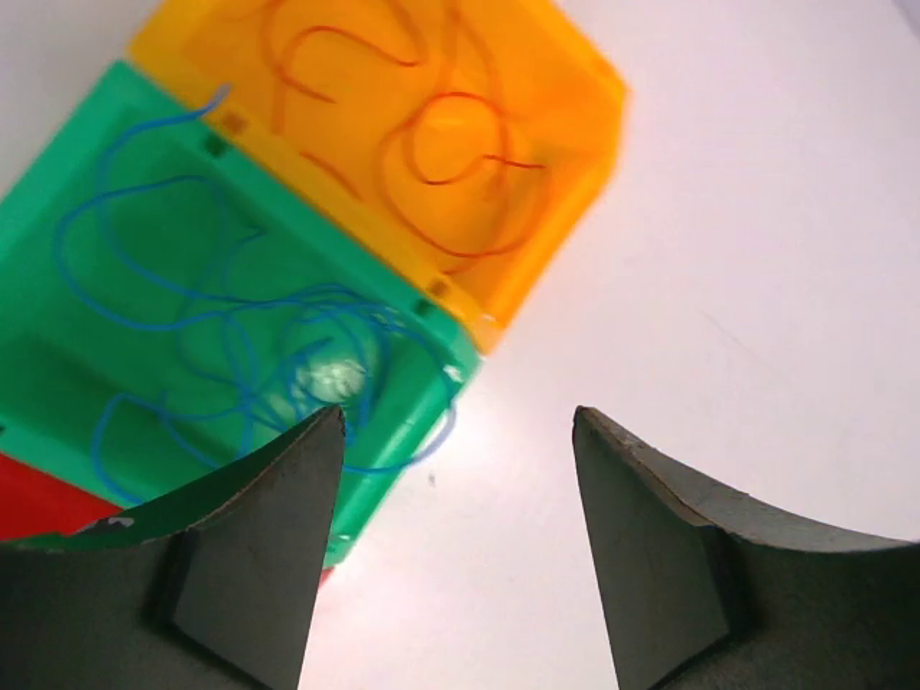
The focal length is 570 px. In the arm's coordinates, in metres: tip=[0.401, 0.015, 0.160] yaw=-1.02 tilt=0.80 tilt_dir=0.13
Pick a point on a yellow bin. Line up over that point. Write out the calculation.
Yellow bin: at (449, 128)
Where the gripper would land: (350, 344)
Error right in the image ≈ 0.052 m
Error up in the image ≈ 0.105 m
Image right, in the arm's axes = (cos(yaw), sin(yaw)) = (cos(-1.02), sin(-1.02)) = (0.523, -0.852)
Image up, in the arm's axes = (-sin(yaw), cos(yaw)) = (0.852, 0.523)
Move = error right · image right + error up · image up = 0.052 · (0.523, -0.852) + 0.105 · (0.852, 0.523) = (0.117, 0.011) m
New position = tip + move = (0.401, 0.015) + (0.117, 0.011) = (0.518, 0.026) m
Distance to move = √(0.117² + 0.011²) = 0.118 m
Already lined up (within 0.02 m)? 0.118 ≥ 0.02, so no
